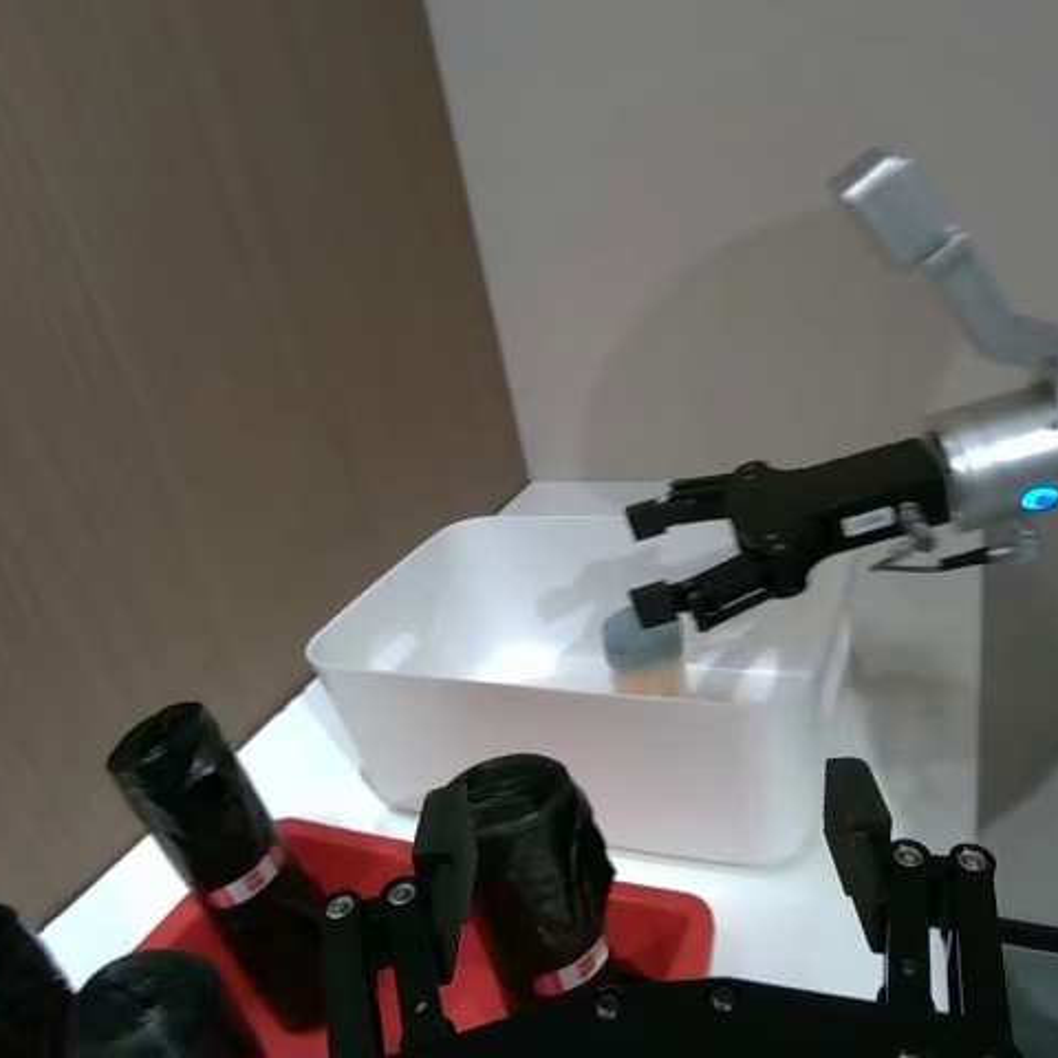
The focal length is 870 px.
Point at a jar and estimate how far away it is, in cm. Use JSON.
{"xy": [640, 651], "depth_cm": 51.6}
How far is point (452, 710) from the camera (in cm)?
46.0
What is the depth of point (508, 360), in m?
0.944
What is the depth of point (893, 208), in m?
0.326
